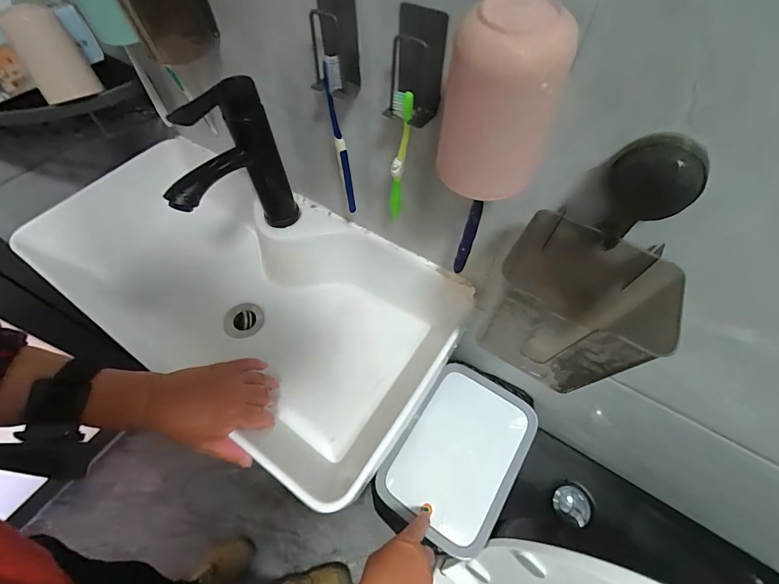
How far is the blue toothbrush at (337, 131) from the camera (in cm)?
37.4
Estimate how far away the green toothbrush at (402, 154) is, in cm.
34.2
